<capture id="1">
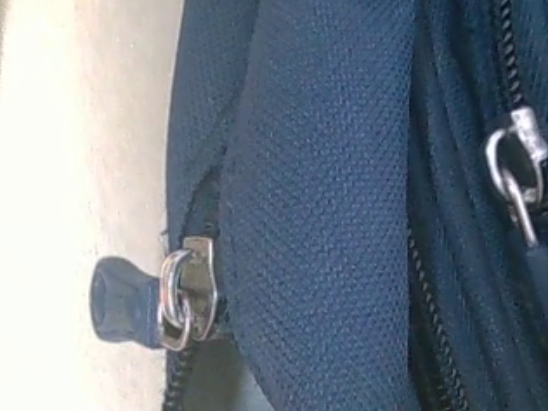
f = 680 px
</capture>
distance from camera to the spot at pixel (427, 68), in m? 0.101
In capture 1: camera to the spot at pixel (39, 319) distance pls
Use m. 0.136
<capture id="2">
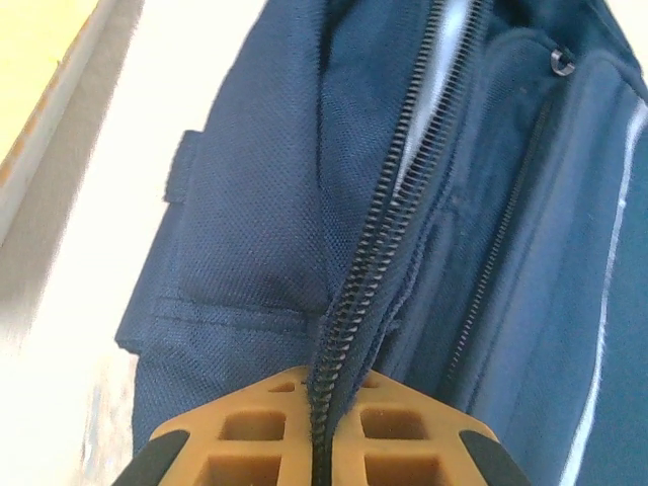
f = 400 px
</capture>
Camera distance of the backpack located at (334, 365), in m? 0.069
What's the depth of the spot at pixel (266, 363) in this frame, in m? 0.097
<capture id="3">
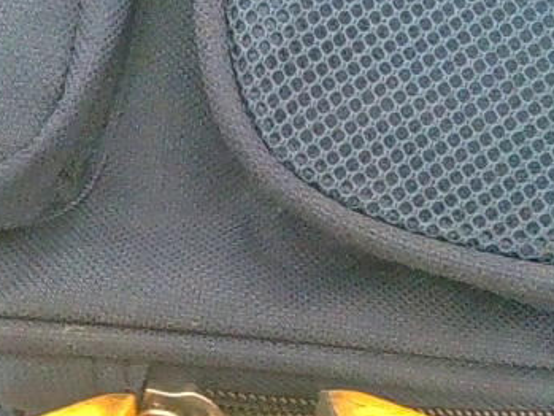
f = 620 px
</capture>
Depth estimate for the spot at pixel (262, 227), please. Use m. 0.096
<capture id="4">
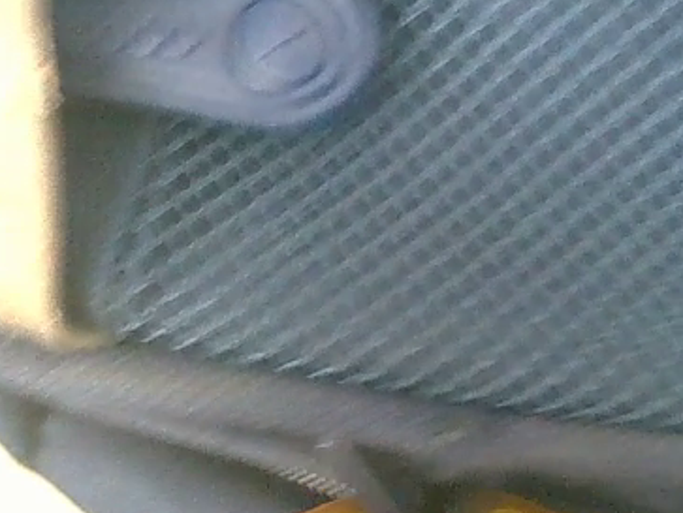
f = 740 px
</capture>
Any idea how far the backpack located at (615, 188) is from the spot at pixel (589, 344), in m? 0.015
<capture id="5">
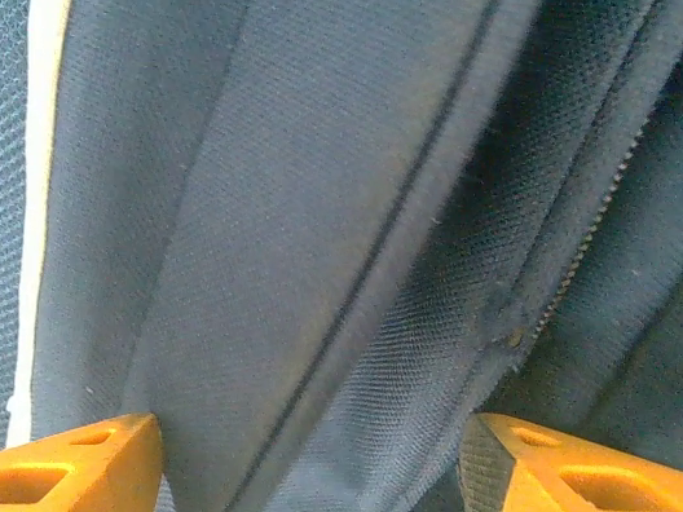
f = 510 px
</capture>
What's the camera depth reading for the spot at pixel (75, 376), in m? 0.101
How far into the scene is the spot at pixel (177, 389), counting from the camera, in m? 0.089
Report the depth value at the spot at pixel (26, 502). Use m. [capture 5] 0.071
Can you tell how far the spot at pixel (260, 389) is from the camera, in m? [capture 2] 0.078
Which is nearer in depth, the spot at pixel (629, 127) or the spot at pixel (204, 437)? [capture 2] spot at pixel (204, 437)
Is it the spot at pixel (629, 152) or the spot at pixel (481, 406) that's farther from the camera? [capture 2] spot at pixel (629, 152)
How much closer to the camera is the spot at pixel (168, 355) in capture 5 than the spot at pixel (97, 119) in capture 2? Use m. 0.045
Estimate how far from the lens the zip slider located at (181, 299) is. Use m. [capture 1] 0.103
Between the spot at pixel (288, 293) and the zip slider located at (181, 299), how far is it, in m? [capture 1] 0.032
